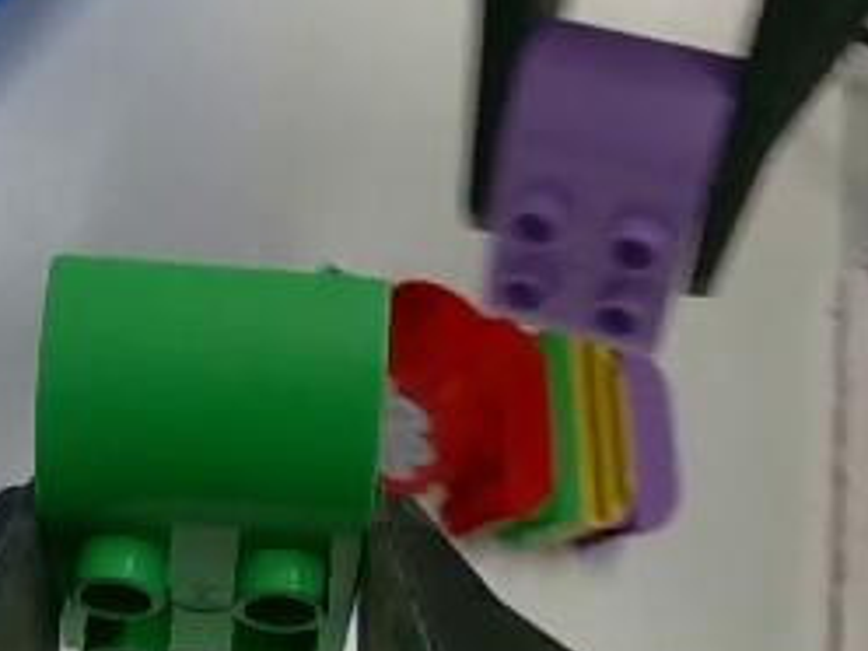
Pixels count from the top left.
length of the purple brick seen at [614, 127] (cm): 4.9
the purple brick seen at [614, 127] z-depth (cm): 21.1
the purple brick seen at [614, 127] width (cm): 3.3
